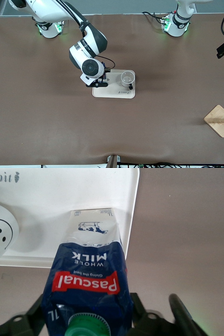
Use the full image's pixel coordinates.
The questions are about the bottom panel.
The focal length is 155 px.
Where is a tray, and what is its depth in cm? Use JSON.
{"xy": [51, 192], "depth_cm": 25.5}
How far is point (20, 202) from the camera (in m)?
0.263
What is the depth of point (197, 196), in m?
0.259
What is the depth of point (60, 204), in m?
0.265
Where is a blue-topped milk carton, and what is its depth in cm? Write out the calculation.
Position in the image: (89, 264)
Edges: (49, 271), (126, 271)
Size in the image = 126 − 49 = 77 px
True size ≈ 6.4 cm
Depth = focal length × true size / size in the image = 155 × 6.4 / 77 = 12.9 cm
